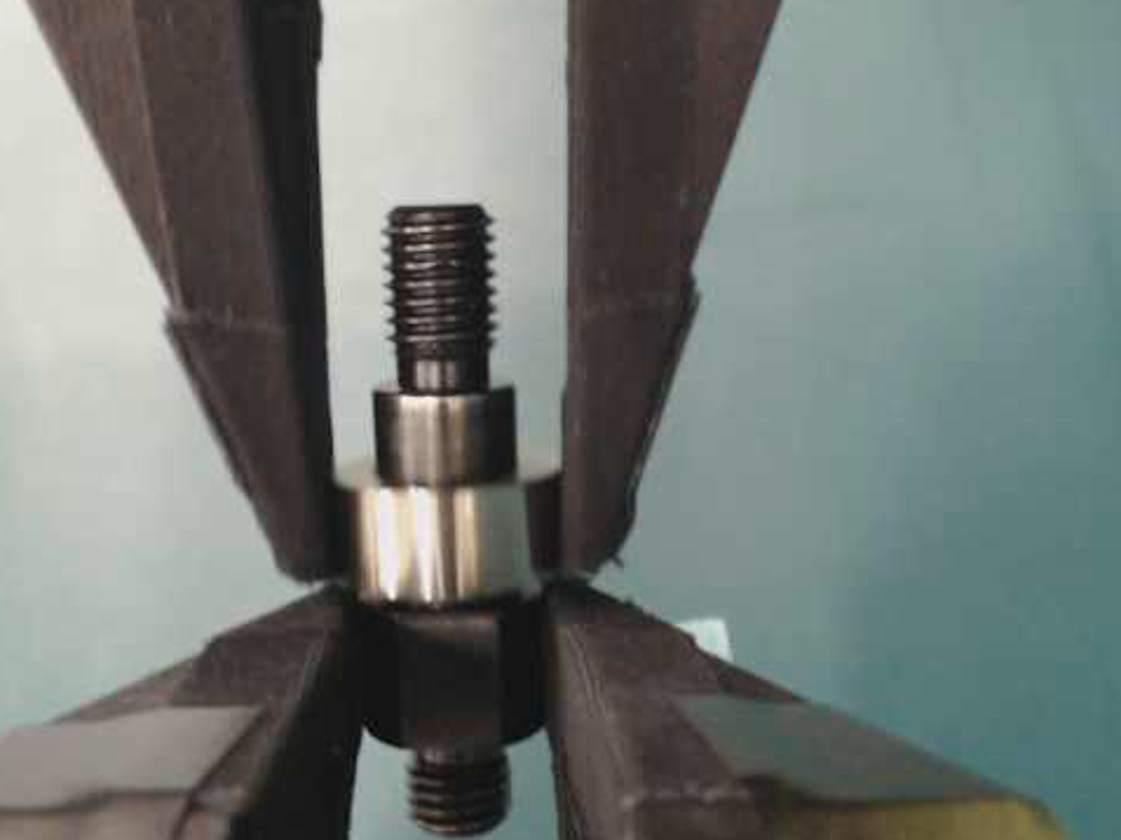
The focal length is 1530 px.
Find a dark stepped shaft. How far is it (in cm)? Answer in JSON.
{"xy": [437, 242], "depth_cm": 15.2}
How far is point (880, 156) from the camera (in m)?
0.300
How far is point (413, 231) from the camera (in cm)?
15.2
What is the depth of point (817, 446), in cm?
27.0
